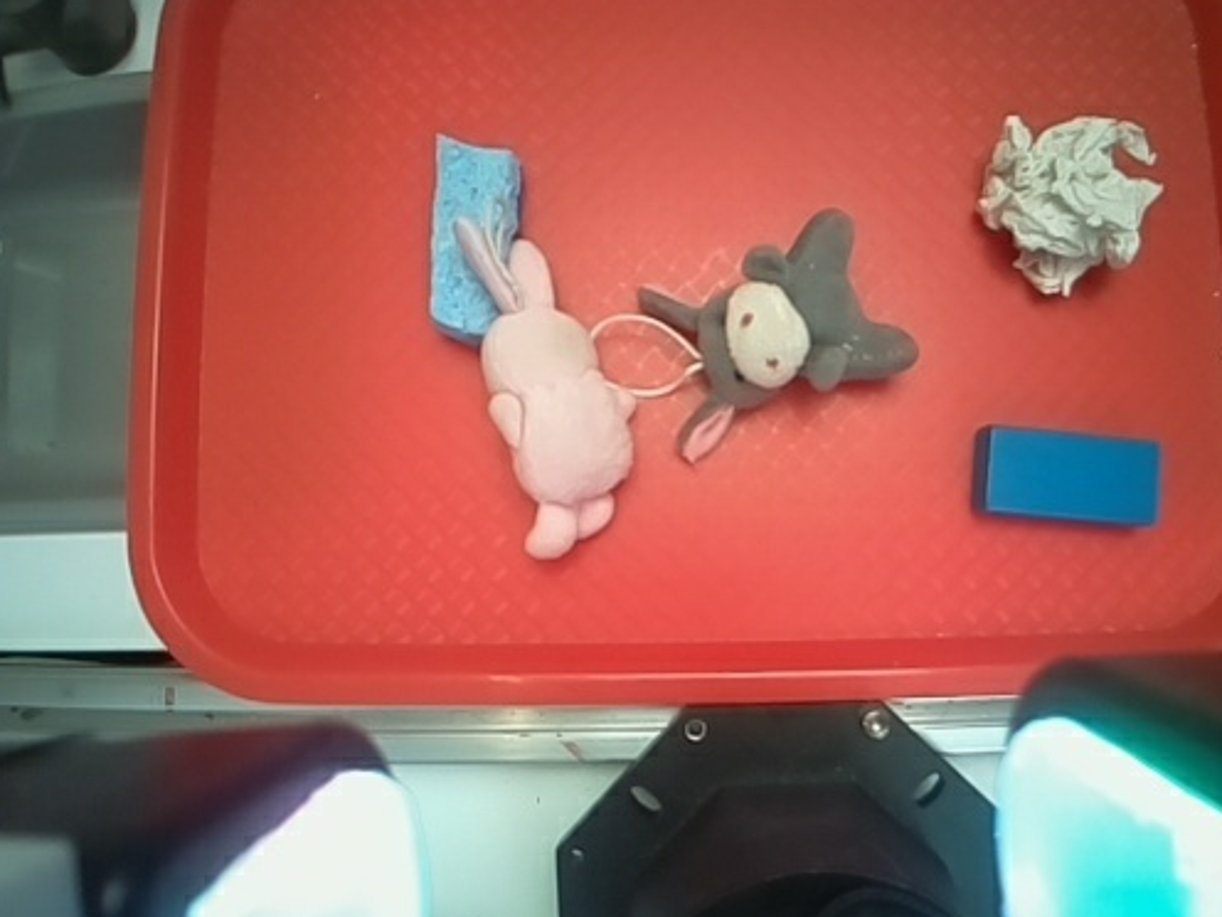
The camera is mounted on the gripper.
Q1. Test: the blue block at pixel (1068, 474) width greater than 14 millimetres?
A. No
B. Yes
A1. B. Yes

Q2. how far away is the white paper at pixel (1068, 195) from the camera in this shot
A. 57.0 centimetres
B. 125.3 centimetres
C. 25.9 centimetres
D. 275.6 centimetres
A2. C. 25.9 centimetres

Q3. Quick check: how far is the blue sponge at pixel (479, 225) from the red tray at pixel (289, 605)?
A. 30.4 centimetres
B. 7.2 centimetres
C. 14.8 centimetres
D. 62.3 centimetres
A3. C. 14.8 centimetres

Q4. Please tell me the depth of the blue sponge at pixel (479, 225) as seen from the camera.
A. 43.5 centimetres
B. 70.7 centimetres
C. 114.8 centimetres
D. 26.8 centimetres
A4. D. 26.8 centimetres

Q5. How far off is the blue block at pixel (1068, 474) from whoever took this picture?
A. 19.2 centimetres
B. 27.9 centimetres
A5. B. 27.9 centimetres

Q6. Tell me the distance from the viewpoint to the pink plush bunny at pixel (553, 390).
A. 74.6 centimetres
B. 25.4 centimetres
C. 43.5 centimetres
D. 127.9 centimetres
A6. B. 25.4 centimetres

